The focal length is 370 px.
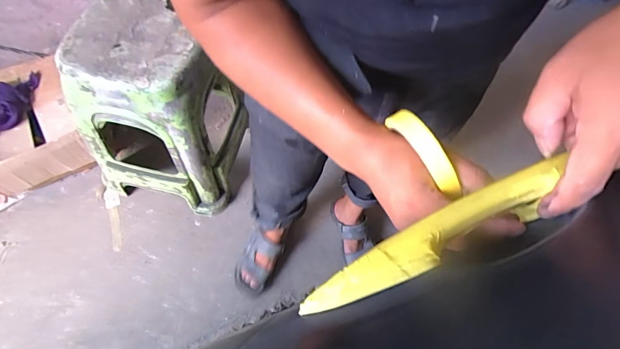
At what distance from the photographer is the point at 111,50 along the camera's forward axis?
2.558 feet

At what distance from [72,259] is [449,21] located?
46.36 inches

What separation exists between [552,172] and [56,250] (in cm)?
125.1

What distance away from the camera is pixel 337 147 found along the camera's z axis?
34.2 centimetres

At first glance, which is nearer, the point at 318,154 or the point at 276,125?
the point at 276,125

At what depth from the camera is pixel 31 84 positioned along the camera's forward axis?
1121mm

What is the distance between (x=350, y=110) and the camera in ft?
1.085

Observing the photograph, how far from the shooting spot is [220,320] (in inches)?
40.28

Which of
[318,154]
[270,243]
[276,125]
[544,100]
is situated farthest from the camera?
[270,243]

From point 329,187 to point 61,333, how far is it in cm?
84.7

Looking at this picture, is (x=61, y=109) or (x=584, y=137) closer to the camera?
(x=584, y=137)

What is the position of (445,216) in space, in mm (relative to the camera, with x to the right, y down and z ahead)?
(82, 25, 230)

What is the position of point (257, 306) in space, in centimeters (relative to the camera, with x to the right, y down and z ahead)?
(-14.7, 36.7, 103.4)

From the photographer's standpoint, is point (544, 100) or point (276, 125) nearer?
point (544, 100)

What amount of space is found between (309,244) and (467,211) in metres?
0.915

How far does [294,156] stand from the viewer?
2.012 ft

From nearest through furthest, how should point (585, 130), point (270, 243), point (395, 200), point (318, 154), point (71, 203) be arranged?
point (585, 130) < point (395, 200) < point (318, 154) < point (270, 243) < point (71, 203)

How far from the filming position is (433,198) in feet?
0.929

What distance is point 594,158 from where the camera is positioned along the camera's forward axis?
0.213m

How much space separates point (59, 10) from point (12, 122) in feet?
1.163

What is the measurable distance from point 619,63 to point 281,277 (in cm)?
98.0

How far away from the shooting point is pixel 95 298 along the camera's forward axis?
1.028 meters

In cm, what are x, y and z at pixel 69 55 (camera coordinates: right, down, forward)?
(-49.4, -24.4, 75.8)
